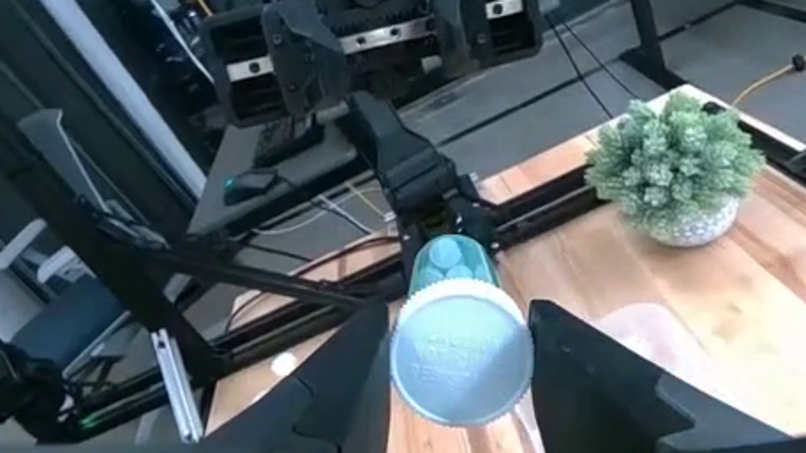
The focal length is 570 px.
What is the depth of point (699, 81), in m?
2.48
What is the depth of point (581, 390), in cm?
7.6
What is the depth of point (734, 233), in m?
0.57
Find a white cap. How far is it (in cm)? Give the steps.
Position in the image: (461, 358)
Opposite edges: (461, 279), (461, 425)
Span in the image = 425 - 279 = 146 px
Real span ≈ 2.6 cm
Distance = focal length × real span / span in the image = 570 × 2.6 / 146 = 10.2 cm
